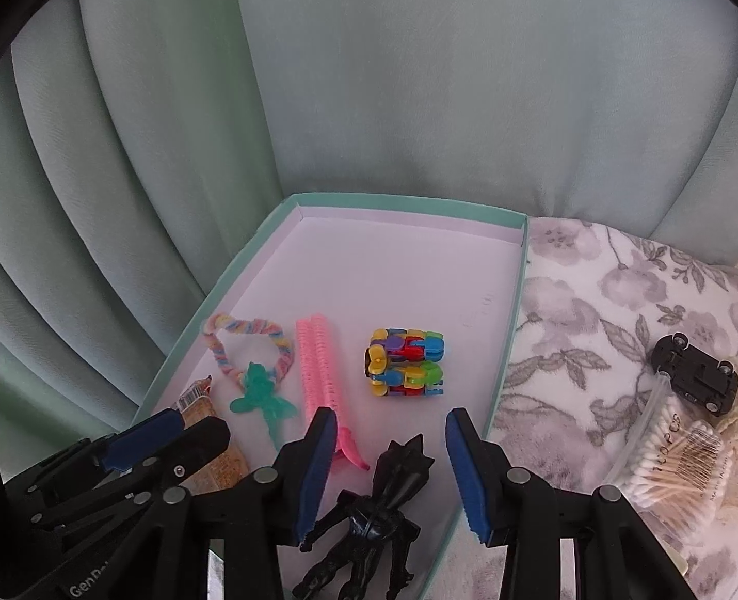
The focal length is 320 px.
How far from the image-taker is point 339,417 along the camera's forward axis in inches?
6.44

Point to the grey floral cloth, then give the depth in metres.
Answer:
(589,330), 0.183 metres

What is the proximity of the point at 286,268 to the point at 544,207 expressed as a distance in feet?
0.81

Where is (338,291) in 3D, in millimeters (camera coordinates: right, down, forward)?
(-25, -7, 254)

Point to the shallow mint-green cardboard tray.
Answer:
(512,299)

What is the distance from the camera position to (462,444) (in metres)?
0.09

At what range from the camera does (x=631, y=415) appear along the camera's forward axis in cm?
13.7

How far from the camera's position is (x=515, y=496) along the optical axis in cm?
6.2

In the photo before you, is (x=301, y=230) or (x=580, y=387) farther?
(x=301, y=230)

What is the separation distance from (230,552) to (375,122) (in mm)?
289

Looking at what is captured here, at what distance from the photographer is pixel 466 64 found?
17.7cm

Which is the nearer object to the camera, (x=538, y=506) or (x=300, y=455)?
(x=538, y=506)

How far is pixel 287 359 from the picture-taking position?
213 millimetres

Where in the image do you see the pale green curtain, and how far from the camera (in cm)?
(434, 97), 21.0 cm

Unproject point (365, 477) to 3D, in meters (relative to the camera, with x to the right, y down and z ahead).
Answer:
(-0.003, 0.099, 0.158)

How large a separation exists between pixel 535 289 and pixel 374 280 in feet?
0.41

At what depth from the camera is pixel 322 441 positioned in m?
0.10

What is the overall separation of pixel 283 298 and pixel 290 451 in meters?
0.19

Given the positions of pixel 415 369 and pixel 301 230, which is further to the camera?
pixel 301 230

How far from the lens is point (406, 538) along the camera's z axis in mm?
117
